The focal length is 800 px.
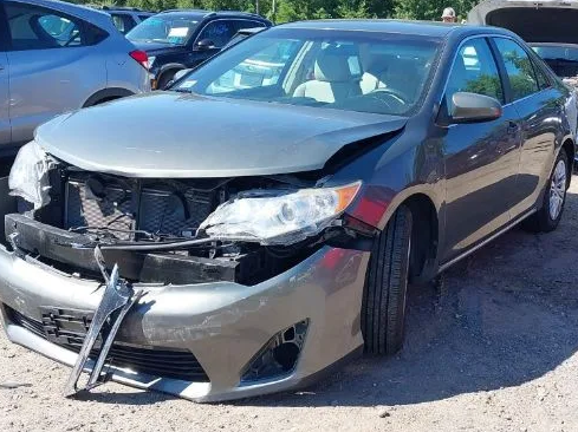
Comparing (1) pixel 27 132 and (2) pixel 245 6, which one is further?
(2) pixel 245 6

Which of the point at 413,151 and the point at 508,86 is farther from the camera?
the point at 508,86

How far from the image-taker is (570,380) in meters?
3.81

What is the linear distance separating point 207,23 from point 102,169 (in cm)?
1102

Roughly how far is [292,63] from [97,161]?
1.63 metres

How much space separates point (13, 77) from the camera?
677 centimetres

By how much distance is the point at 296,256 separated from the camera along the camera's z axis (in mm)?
3327

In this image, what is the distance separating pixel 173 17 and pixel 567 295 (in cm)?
1089

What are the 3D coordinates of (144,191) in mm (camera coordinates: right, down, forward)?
(-629, -107, 3545)

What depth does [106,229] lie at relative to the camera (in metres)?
3.64

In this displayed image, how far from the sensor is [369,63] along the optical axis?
4.59 meters

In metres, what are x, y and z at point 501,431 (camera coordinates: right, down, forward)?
(0.89, 0.90, 3.32)

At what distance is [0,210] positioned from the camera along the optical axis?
165 inches

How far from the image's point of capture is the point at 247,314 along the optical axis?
125 inches

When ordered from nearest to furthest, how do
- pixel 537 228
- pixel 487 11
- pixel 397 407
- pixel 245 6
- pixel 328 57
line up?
pixel 397 407, pixel 328 57, pixel 537 228, pixel 487 11, pixel 245 6

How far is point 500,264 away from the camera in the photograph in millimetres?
5582

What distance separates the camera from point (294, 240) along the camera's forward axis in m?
3.25

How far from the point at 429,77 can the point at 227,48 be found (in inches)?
60.0

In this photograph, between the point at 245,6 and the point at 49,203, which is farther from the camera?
the point at 245,6

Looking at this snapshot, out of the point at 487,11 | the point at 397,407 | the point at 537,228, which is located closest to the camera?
the point at 397,407

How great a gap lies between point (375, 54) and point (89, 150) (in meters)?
1.83

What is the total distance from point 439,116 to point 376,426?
66.5 inches

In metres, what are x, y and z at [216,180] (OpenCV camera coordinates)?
(-0.30, -0.15, 3.37)
